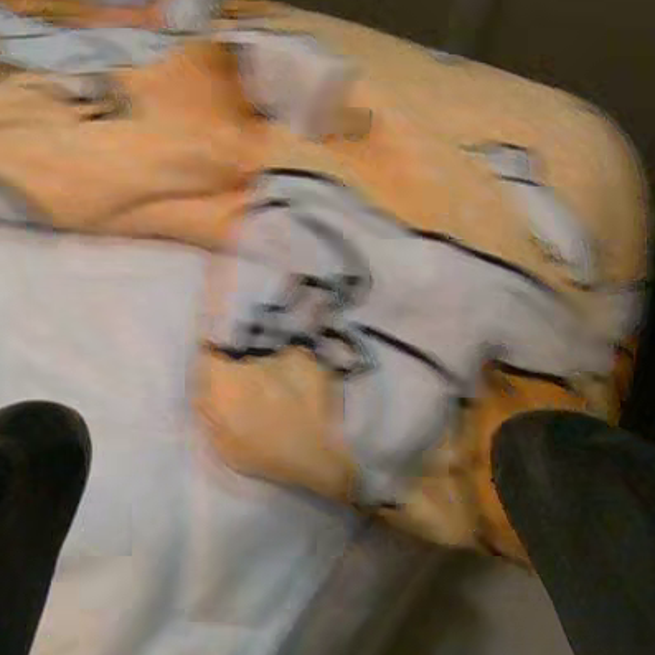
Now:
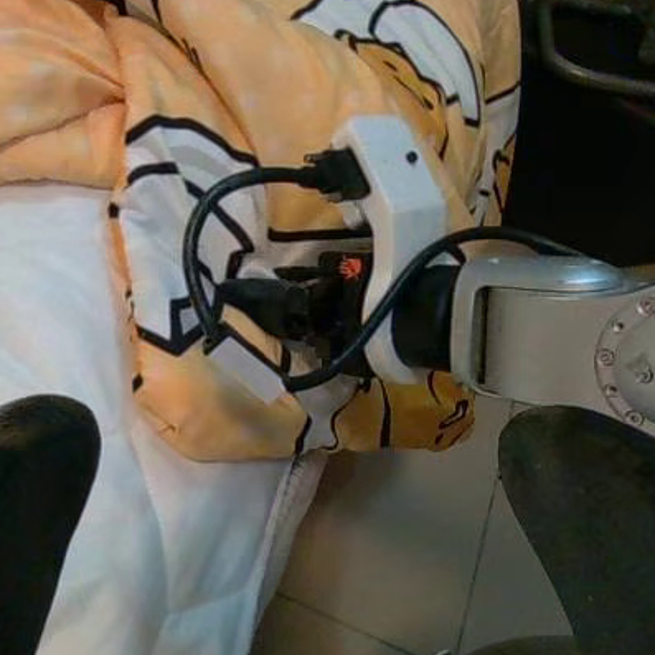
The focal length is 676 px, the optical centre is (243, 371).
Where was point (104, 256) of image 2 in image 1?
[206, 297]
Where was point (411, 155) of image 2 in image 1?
moved
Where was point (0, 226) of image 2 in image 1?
[128, 261]
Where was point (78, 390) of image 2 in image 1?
[152, 389]
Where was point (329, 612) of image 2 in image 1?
out of view
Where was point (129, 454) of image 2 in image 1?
[181, 451]
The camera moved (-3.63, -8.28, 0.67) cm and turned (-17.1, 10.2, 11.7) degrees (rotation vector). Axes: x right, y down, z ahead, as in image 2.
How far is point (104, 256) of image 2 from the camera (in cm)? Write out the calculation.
In image 1: (206, 297)
Lens distortion: small
Corrected for the turn = (206, 297) rotated by (17.1, -10.2, -11.7) degrees = (36, 98)
Shift in y = 98 - 256 = -158 px
Pixels from centre = 98 - 371 = -273 px
Depth = (focal length * move down - pixels from centre * move ahead) / shift = (676 * (-8.28) - (-273) * 0.67) / (-158) = (-5597.28 - (-182.91)) / (-158) = -5414.37 / (-158) = 34.3 cm
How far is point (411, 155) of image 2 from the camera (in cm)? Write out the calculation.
In image 1: it moved, so can't triangulate
Estimated depth: about 29.7 cm
